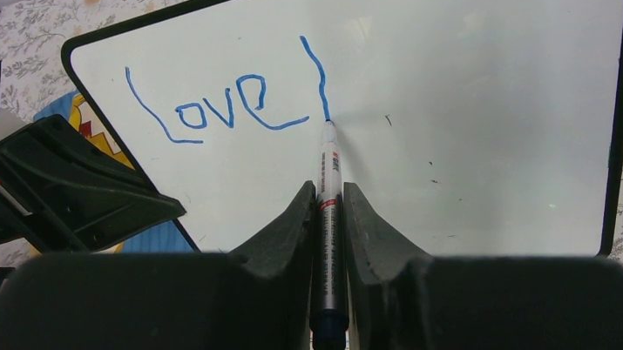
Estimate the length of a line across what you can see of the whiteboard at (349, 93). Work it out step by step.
Physical size ≈ 28.9 cm
Opposite edges: (85, 93), (614, 93)
Size in the image = 614 - 85 = 529 px
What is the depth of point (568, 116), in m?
0.17
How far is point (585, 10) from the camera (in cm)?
14.8
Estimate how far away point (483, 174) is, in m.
0.20
